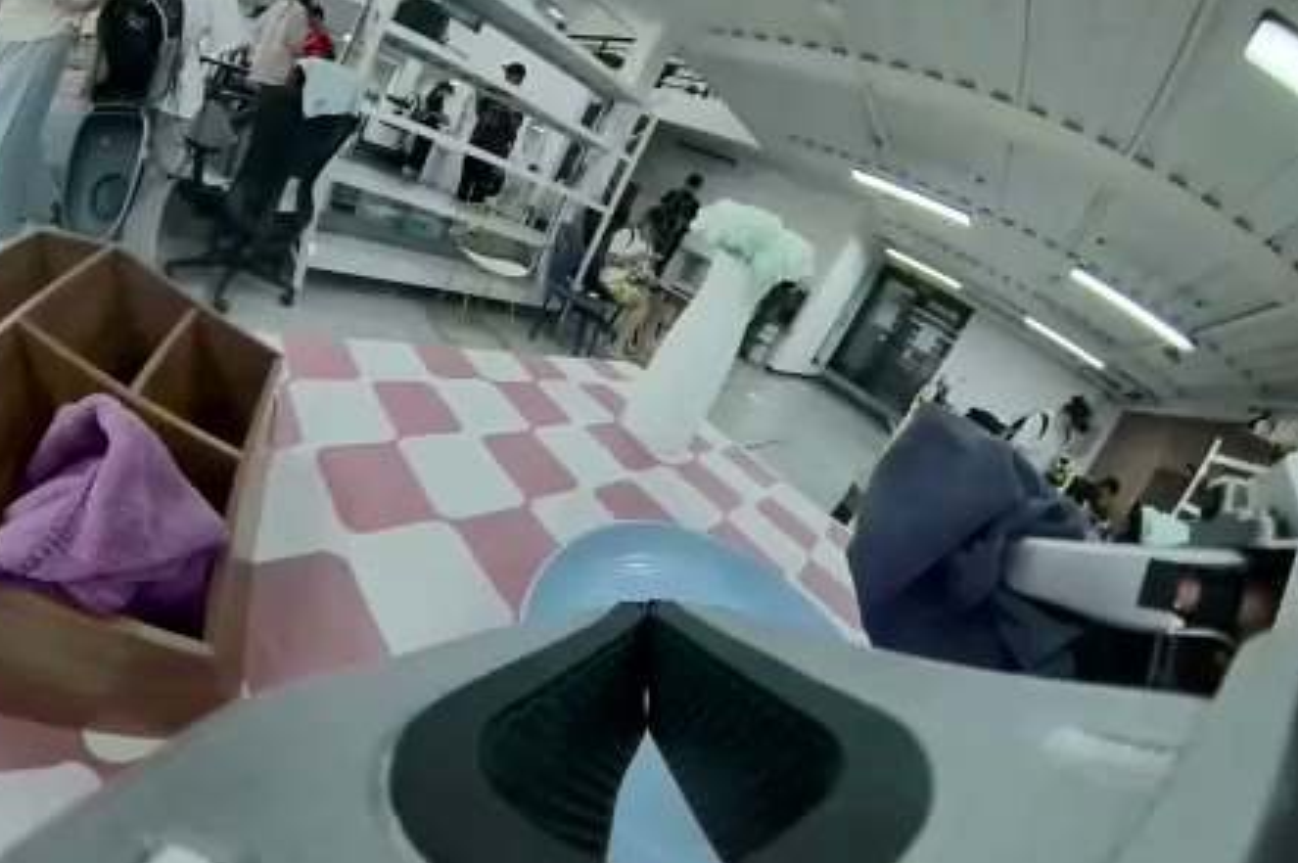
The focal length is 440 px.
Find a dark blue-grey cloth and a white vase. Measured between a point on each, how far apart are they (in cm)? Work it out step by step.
Dark blue-grey cloth: at (950, 494), depth ≈ 16.6 cm
White vase: at (682, 380), depth ≈ 50.6 cm
Difference in the image plane ≈ 10.4 cm
Depth difference = 50.6 - 16.6 = 34.0 cm
Distance = √(difference in the image plane² + depth difference²) = √(10.4² + 34.0²) = 35.6 cm
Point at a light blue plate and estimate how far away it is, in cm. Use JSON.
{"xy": [624, 562], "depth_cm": 30.0}
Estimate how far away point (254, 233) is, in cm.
144.3
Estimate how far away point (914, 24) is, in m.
1.92
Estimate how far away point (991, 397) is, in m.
4.55
